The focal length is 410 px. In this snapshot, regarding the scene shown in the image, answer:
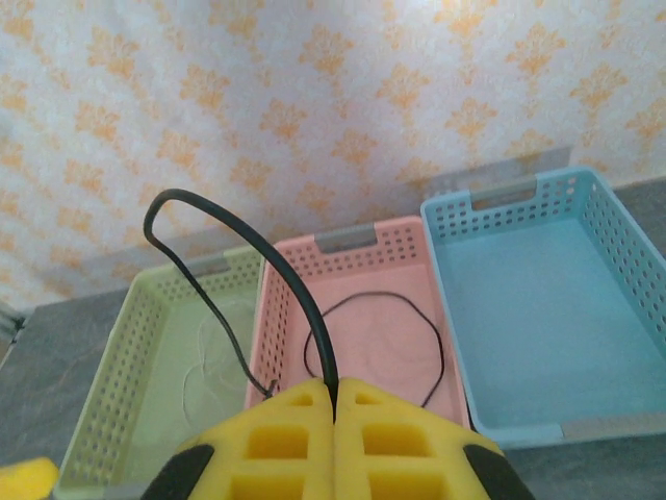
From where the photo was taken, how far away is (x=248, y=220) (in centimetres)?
60.0

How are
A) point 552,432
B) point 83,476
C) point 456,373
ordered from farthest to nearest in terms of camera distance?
point 83,476 > point 456,373 > point 552,432

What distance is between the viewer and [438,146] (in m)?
0.512

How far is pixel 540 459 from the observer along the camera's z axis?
378 mm

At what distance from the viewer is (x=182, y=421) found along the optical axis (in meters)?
0.507

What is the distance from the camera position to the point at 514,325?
0.465 m

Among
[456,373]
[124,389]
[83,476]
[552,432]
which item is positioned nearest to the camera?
[552,432]

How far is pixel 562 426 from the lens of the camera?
31.7 centimetres

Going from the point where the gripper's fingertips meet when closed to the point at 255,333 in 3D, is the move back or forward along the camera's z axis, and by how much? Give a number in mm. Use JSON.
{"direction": "forward", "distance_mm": 367}

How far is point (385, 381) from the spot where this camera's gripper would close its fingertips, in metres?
0.395

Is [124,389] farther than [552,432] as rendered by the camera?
Yes

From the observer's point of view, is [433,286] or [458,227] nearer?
[433,286]

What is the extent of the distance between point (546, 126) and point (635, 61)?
0.335 ft

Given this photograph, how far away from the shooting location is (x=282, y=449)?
0.073m

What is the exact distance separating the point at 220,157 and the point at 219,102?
76 millimetres

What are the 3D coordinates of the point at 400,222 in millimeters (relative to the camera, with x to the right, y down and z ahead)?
(79, -30, 512)

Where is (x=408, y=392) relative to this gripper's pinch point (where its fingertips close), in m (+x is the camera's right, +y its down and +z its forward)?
(0.079, 0.126, 0.357)

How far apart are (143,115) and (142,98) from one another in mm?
22

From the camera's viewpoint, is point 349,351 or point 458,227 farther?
point 458,227

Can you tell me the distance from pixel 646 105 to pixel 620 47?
92mm

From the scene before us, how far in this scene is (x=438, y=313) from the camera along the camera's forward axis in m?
0.470

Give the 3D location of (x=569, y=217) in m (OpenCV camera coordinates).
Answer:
(0.307, -0.039, 0.533)

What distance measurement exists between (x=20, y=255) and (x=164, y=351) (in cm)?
30.2

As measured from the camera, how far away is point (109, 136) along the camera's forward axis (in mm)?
496

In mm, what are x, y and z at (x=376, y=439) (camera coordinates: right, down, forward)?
(7, 34, 72)

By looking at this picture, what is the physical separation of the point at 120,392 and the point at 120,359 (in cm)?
4.0

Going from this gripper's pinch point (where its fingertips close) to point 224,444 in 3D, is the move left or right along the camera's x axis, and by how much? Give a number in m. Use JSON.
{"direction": "left", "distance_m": 0.018}
